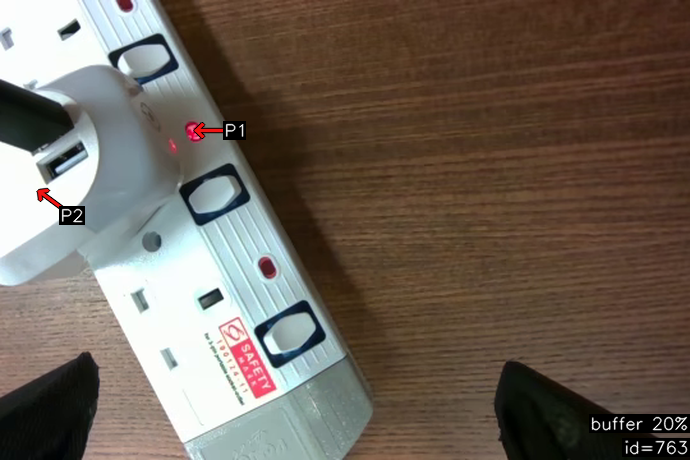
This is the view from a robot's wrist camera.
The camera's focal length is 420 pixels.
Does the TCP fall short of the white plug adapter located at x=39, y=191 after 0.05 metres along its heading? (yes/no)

no

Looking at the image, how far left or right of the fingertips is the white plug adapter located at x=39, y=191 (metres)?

0.070 metres to the left

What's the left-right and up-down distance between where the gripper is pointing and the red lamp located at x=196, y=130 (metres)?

0.036 metres to the left and 0.042 metres up

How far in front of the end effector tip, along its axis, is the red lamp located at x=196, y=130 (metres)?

roughly 0.074 metres

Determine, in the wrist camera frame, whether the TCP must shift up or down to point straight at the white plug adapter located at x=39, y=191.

up

